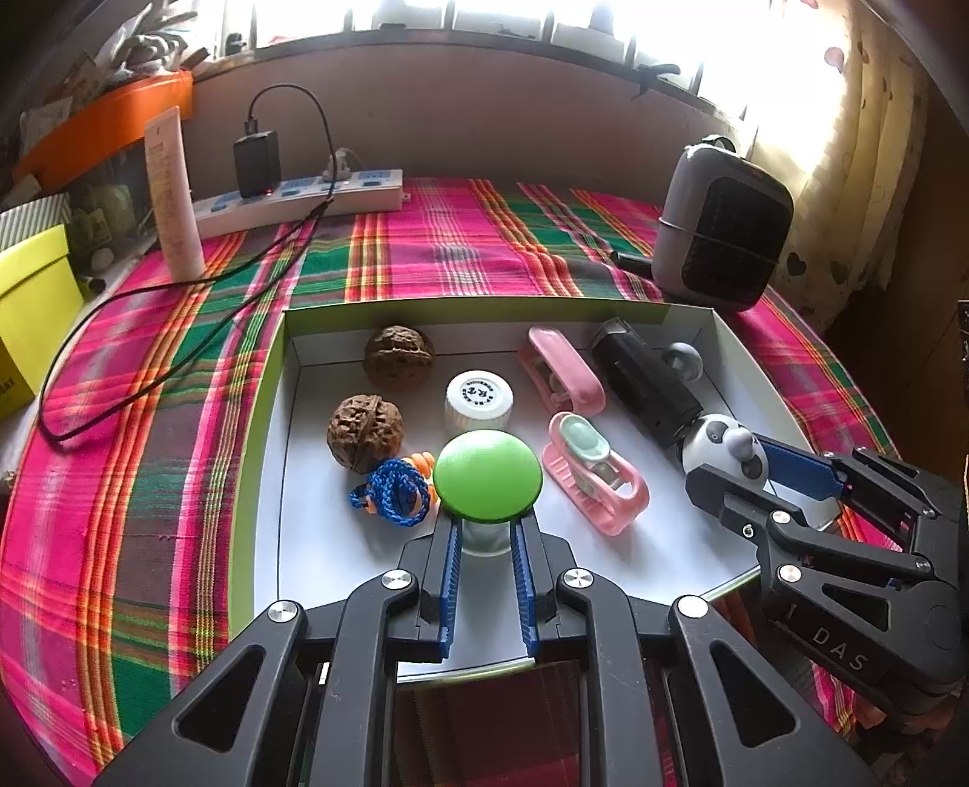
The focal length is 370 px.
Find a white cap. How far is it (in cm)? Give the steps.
Location: (479, 400)
Opposite edges: (444, 404), (512, 397)
Span in pixels = √((512 − 444)² + (404 − 397)²) = 68 px
Physical span ≈ 2.7 cm
Distance from the camera = focal length × physical span / span in pixels = 370 × 2.7 / 68 = 14.7 cm
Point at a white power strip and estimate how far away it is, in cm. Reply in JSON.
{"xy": [375, 189], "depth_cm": 29.4}
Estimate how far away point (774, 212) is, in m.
0.19
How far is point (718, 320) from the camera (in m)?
0.19
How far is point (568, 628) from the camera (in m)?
0.07
